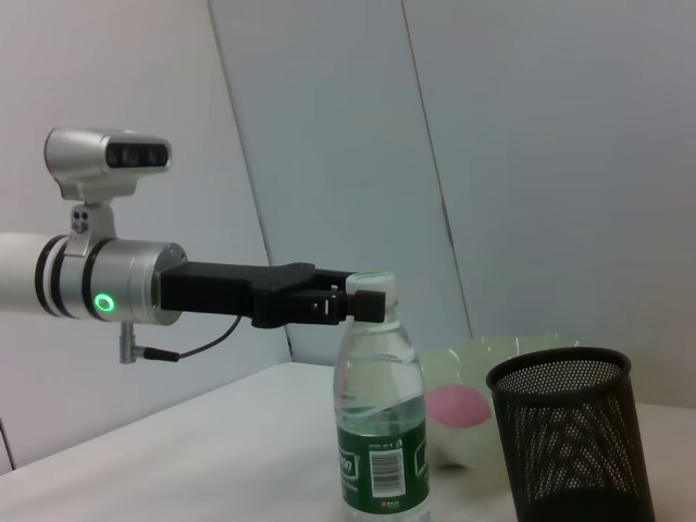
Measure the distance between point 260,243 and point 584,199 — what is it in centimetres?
56.1

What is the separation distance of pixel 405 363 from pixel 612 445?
5.15 inches

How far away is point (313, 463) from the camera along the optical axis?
602mm

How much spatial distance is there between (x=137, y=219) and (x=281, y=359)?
0.303m

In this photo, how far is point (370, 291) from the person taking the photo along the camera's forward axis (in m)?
0.422

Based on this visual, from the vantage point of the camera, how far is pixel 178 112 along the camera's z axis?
0.940 m

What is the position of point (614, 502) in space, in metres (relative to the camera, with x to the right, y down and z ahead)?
(0.142, 0.131, 0.363)

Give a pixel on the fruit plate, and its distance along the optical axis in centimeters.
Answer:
(489, 353), 64.9 centimeters

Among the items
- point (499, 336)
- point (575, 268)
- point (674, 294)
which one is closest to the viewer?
point (674, 294)

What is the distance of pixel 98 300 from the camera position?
1.537 ft

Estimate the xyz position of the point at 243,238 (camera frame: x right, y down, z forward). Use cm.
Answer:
(-16.9, -3.6, 99.2)

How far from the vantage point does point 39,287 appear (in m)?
0.474

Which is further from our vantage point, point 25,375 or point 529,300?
point 25,375

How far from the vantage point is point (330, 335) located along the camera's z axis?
0.934m

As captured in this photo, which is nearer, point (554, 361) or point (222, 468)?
point (554, 361)

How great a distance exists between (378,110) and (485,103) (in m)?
0.153

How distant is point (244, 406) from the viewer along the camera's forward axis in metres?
0.837

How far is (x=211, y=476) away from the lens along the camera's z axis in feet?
2.063
